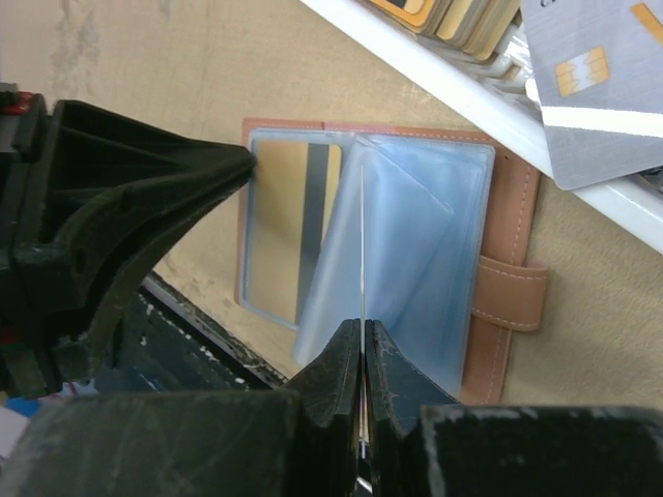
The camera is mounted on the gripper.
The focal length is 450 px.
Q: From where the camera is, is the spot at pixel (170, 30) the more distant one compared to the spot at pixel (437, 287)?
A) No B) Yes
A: B
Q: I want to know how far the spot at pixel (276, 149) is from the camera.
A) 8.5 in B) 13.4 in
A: A
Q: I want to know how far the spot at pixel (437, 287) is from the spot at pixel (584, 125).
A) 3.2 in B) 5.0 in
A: A
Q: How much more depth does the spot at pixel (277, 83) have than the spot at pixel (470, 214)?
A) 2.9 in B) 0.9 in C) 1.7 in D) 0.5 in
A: A
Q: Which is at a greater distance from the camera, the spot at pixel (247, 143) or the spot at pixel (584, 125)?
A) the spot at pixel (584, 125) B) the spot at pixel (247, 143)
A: B
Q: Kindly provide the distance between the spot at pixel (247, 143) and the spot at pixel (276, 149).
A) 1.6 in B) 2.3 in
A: A
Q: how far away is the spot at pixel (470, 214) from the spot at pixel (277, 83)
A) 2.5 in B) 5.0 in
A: B
